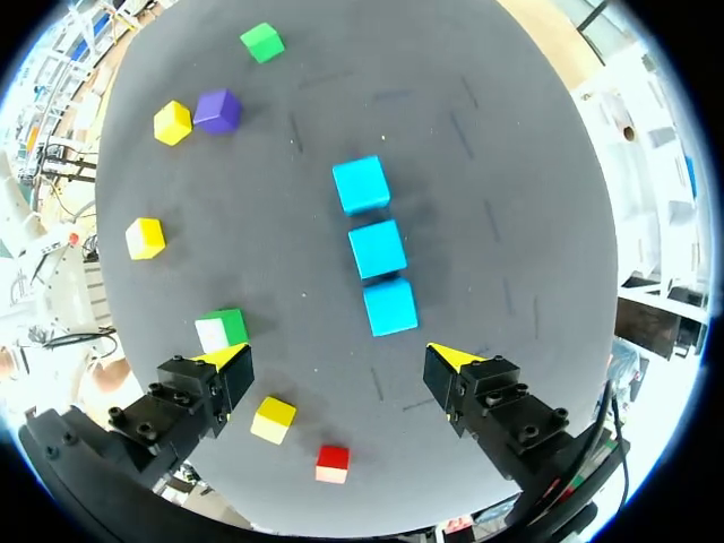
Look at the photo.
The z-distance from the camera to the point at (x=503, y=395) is 0.056 m.
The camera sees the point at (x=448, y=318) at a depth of 0.174 m.
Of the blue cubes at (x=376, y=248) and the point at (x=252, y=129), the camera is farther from the point at (x=252, y=129).
